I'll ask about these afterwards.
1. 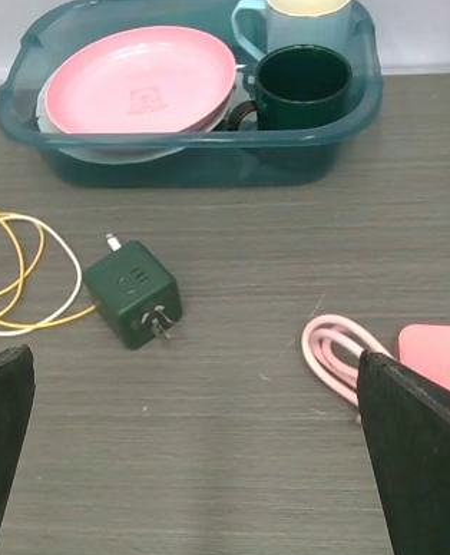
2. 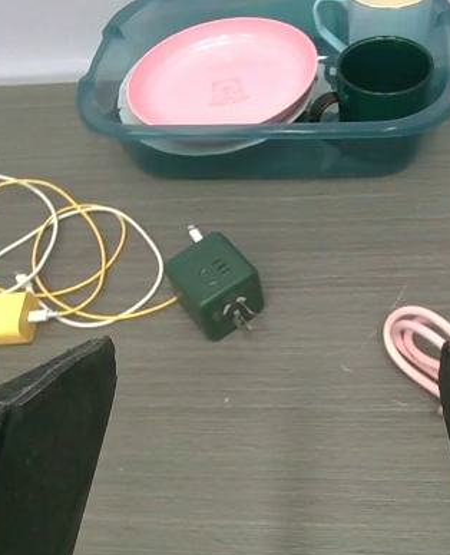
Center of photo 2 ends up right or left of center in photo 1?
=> left
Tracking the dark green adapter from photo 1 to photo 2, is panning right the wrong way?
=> no
